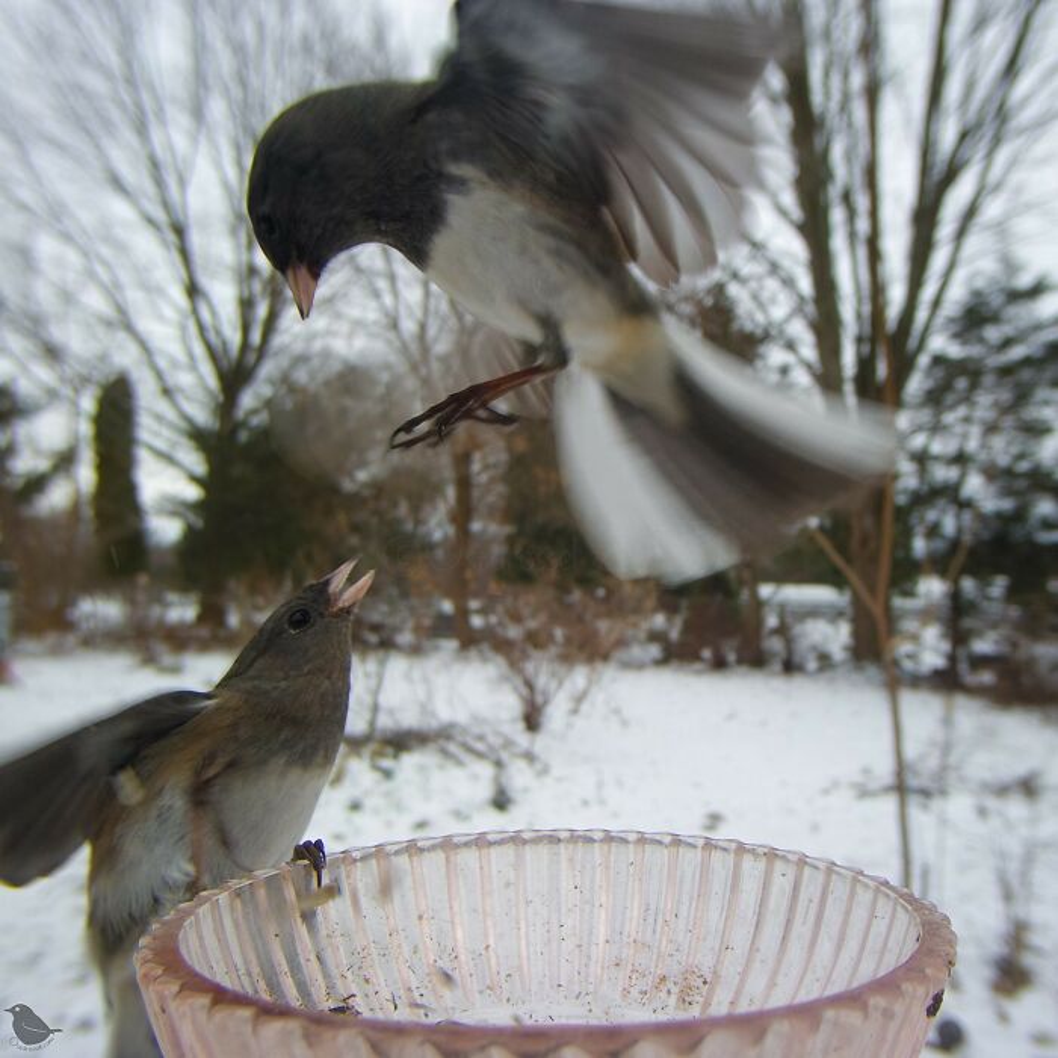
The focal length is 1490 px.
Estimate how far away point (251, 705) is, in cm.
30.1
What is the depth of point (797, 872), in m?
0.237
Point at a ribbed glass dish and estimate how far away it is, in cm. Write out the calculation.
Position in the image: (549, 952)
Opposite edges: (138, 959), (954, 952)
Apparent size = √((954 − 138)² + (959 − 952)²) = 816 px
Actual size ≈ 13.0 cm
Depth = focal length × actual size / apparent size = 1490 × 13.0 / 816 = 23.7 cm
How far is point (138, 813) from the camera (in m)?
0.284
